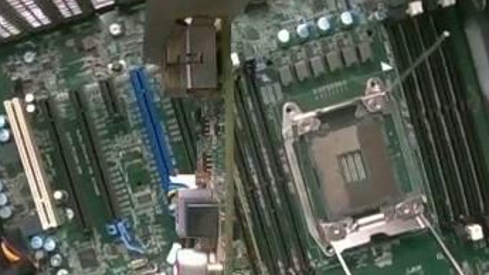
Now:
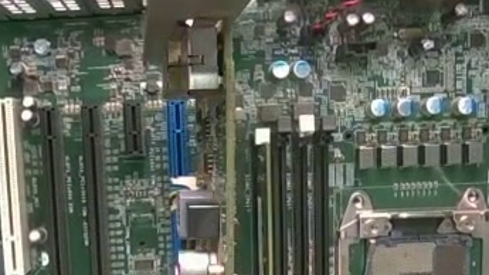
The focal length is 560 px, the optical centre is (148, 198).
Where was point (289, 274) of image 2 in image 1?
[254, 178]
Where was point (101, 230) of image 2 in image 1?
[106, 180]
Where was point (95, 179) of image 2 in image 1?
[92, 143]
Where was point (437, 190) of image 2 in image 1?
[346, 86]
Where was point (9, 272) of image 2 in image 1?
[45, 226]
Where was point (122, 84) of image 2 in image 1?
[95, 69]
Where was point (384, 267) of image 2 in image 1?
[323, 153]
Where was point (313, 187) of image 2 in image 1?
[254, 107]
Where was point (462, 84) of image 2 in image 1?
[342, 4]
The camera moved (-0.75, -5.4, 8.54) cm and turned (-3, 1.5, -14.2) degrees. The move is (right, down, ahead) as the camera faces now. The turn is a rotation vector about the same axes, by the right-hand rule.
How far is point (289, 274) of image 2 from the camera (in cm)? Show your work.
Same point in image 1: (254, 178)
Lens distortion: small
Without the rotation = (254, 178) rotated by (3, -1.5, 14.2) degrees = (244, 174)
Parallax in y = 174 − 274 = -100 px
Pixels from centre = 174 − 198 = -24 px
Depth = (focal length × move down − pixels from centre × move ahead) / parallax = (560 × (-5.4) − (-24) × 8.54) / (-100) = (-3024 − (-204.96)) / (-100) = -2819.04 / (-100) = 28.2 cm
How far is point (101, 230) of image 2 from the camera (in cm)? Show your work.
Same point in image 1: (106, 180)
Lens distortion: small
Without the rotation = (106, 180) rotated by (3, -1.5, 14.2) degrees = (101, 139)
Parallax in y = 139 − 230 = -91 px
Pixels from centre = 139 − 198 = -59 px
Depth = (focal length × move down − pixels from centre × move ahead) / parallax = (560 × (-5.4) − (-59) × 8.54) / (-91) = (-3024 − (-503.86)) / (-91) = -2520.14 / (-91) = 27.7 cm
